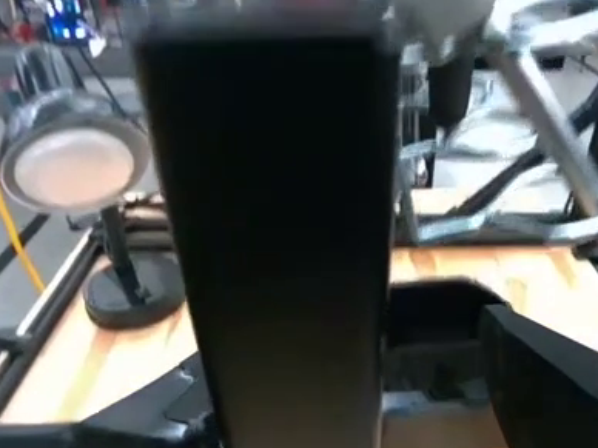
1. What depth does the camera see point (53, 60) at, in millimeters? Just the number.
518
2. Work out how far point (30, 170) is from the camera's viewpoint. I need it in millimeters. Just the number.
469
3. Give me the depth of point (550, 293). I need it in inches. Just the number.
24.4
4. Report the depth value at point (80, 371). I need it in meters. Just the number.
0.602
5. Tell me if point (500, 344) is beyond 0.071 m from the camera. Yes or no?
yes
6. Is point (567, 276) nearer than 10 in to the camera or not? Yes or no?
no
